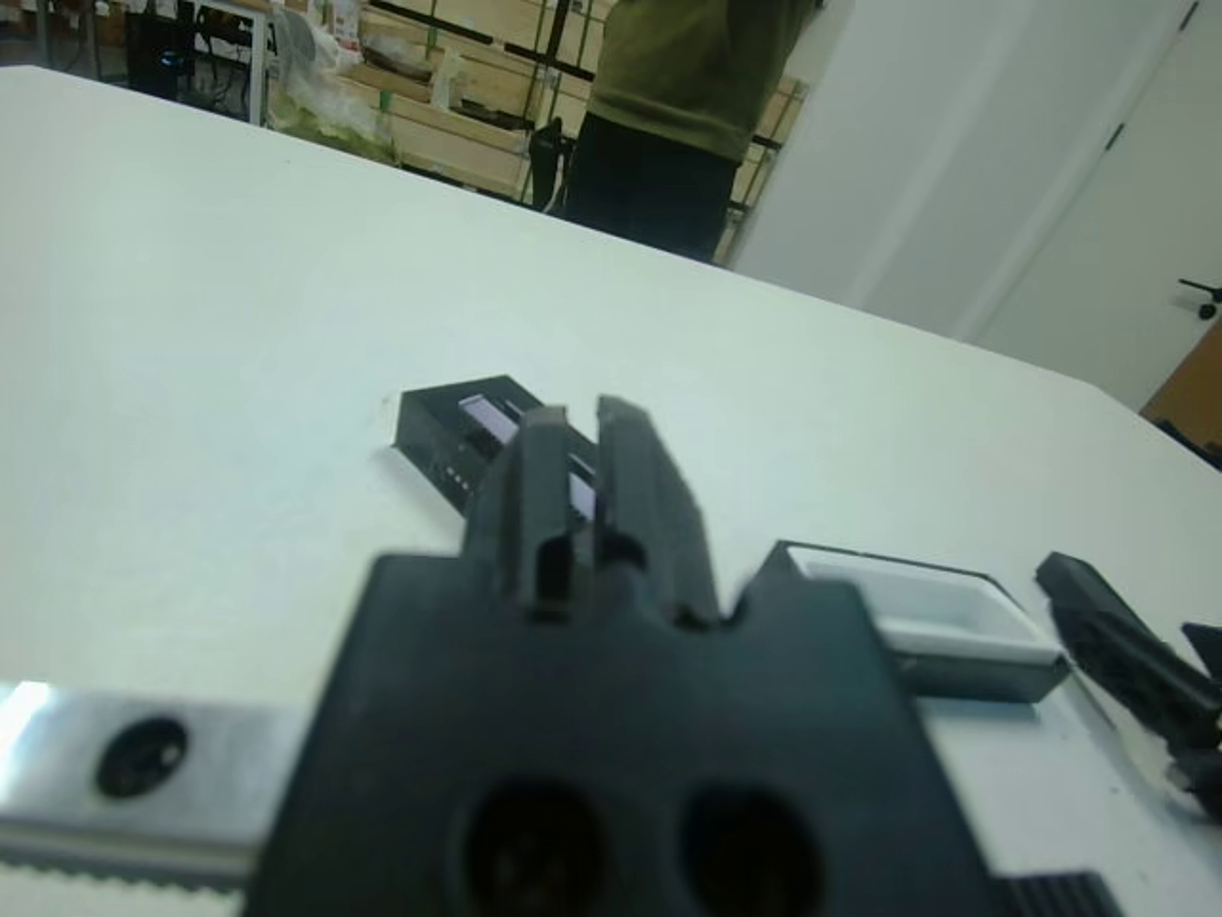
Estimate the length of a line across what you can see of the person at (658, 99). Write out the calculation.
Actual size ≈ 30.2 cm
Opposite edges: (594, 79), (752, 130)
Size in the image = √((752 - 594)² + (130 - 79)²) = 166 px
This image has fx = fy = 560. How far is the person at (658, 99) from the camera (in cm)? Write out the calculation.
Depth = focal length × actual size / size in the image = 560 × 30.2 / 166 = 101.9 cm
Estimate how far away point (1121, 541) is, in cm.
37.5
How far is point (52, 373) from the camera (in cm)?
21.2
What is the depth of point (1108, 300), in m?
2.028
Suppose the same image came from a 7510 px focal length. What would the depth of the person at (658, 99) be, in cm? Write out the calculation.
Depth = focal length × actual size / size in the image = 7510 × 30.2 / 166 = 1366.3 cm
